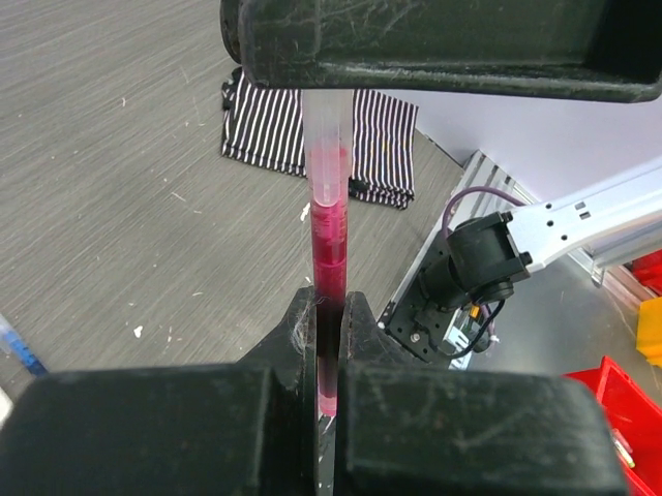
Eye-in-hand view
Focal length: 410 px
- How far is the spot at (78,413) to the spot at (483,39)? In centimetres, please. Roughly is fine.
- 8 centimetres
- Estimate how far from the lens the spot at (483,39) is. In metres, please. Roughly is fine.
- 0.07 metres
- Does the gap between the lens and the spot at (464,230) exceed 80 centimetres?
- No
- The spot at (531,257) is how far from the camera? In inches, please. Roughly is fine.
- 15 inches
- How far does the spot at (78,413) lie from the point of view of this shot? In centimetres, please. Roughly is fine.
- 3 centimetres
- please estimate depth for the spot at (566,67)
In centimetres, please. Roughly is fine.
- 8 centimetres
